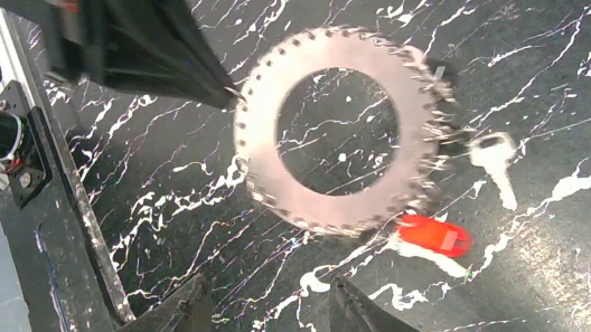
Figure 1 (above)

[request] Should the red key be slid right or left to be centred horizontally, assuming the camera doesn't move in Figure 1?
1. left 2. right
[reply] 1. left
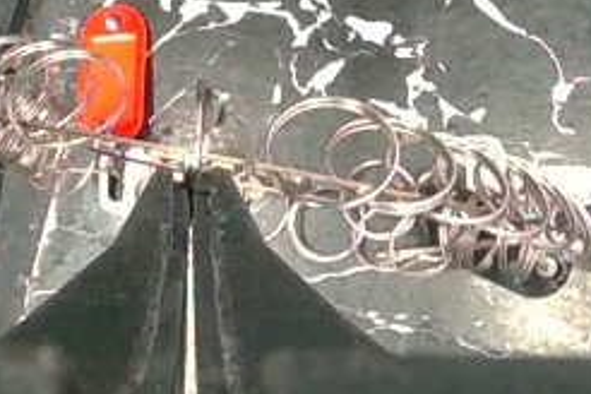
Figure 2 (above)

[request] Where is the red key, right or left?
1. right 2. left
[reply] 2. left
